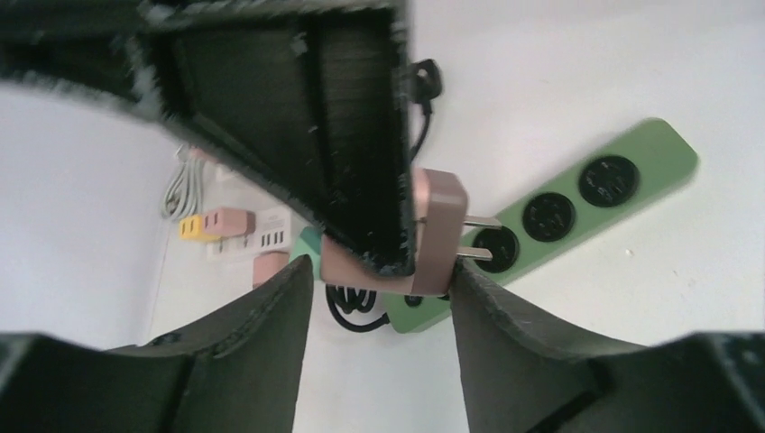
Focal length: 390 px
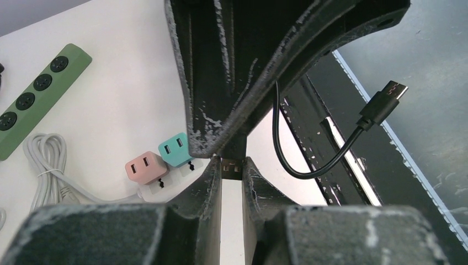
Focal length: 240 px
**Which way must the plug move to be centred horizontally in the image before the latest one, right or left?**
Right.

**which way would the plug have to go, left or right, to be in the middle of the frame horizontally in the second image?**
Right.

